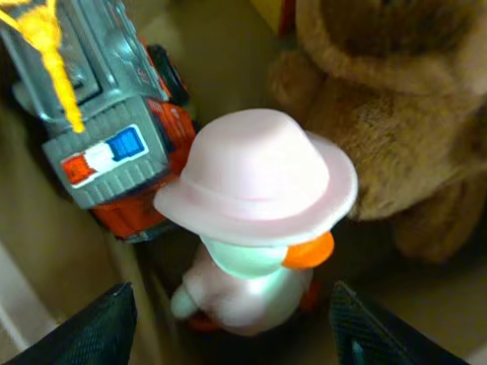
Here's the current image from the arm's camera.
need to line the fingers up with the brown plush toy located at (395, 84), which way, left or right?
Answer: right
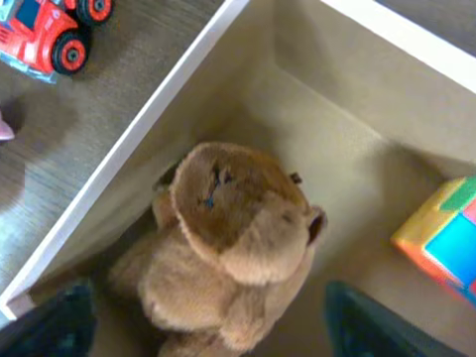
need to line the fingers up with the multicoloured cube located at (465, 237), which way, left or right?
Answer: right
